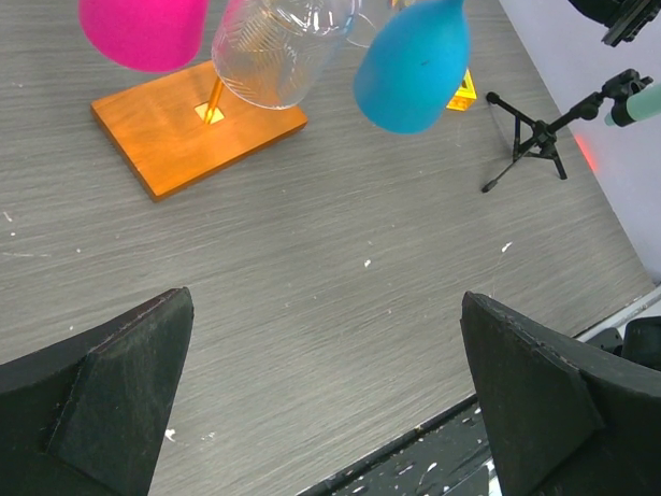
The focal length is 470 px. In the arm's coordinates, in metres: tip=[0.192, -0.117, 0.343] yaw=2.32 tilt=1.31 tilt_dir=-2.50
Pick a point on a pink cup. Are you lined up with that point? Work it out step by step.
Pink cup: at (141, 14)
Where the gripper would land if lowered vertically: (188, 390)
Error right in the picture ≈ -0.082 m
Error up in the picture ≈ 0.198 m
Picture right, in the arm's axes = (cos(yaw), sin(yaw)) = (cos(2.32), sin(2.32)) = (-0.681, 0.732)
Picture up, in the arm's axes = (-sin(yaw), cos(yaw)) = (-0.732, -0.681)
Move = error right × picture right + error up × picture up = -0.082 × (-0.681, 0.732) + 0.198 × (-0.732, -0.681) = (-0.089, -0.195) m
New position = tip + move = (0.192, -0.117) + (-0.089, -0.195) = (0.103, -0.312) m
Length of the move = √((-0.089)² + (-0.195)²) = 0.214 m
Lined up (within 0.02 m)? 0.214 ≥ 0.02, so no
